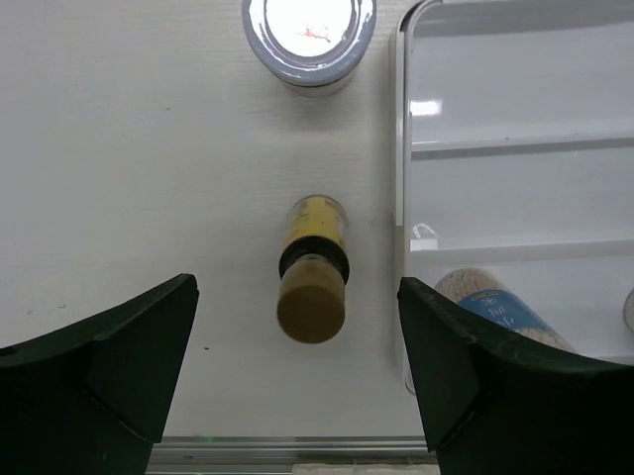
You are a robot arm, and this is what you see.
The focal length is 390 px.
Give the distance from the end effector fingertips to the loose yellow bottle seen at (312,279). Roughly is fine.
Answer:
0.01 m
